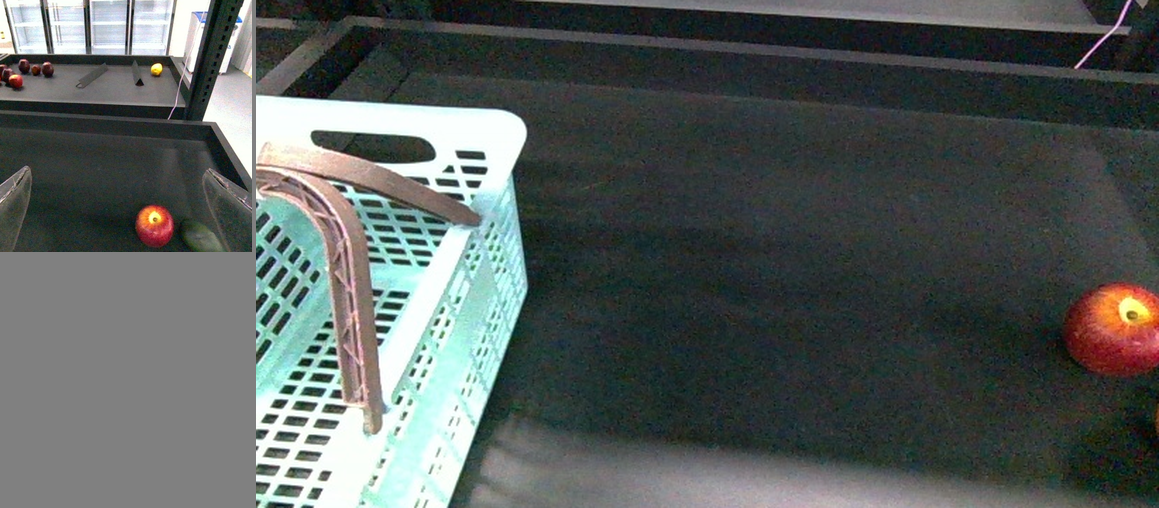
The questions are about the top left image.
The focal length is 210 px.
[request] left or right to line up w/ the green vegetable at column 199, row 237?
[reply] Right.
[request] Still short of the green vegetable at column 199, row 237 after the jaws advance 90 mm straight ahead?
[reply] Yes.
[request] vertical gripper-frame offset to the green vegetable at column 199, row 237?
[reply] 341 mm down.
